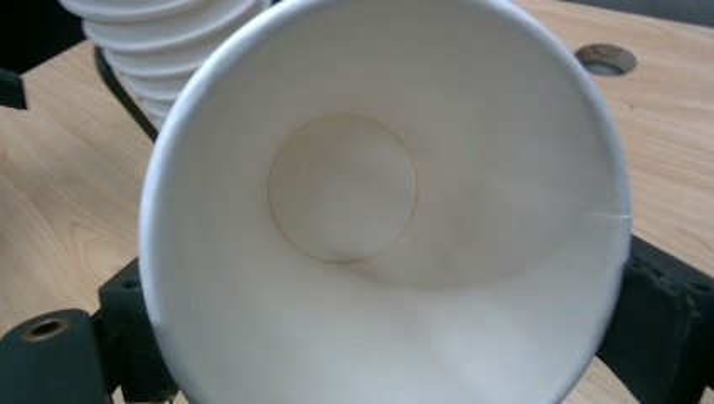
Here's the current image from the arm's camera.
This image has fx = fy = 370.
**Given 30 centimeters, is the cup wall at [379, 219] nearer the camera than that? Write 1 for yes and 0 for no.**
1

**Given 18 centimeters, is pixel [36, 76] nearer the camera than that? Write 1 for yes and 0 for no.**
0

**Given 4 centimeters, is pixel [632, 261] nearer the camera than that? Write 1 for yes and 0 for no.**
0

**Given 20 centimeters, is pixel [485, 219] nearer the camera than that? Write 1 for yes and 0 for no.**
1

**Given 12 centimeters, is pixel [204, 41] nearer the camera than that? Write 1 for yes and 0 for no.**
0

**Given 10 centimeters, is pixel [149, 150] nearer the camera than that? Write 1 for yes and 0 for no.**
0

